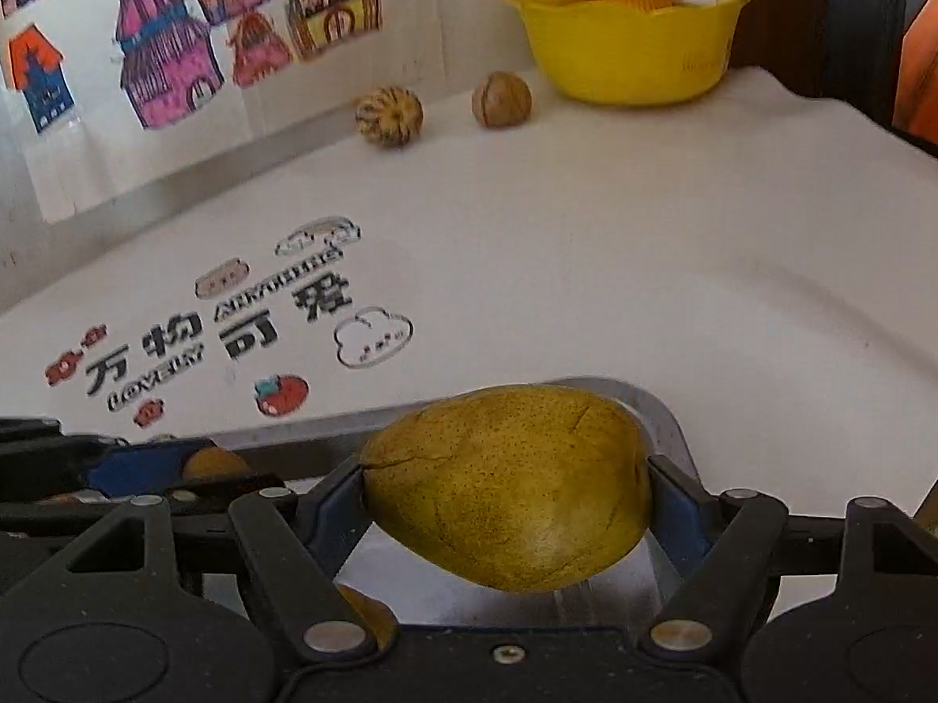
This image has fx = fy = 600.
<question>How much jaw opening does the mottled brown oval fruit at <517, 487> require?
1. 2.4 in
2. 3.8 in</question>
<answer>1</answer>
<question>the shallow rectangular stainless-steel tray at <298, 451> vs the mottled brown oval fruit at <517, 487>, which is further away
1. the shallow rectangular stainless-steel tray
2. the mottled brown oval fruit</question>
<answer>1</answer>
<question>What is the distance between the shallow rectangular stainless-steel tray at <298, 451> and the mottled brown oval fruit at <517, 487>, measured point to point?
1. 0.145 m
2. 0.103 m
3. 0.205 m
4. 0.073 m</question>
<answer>1</answer>
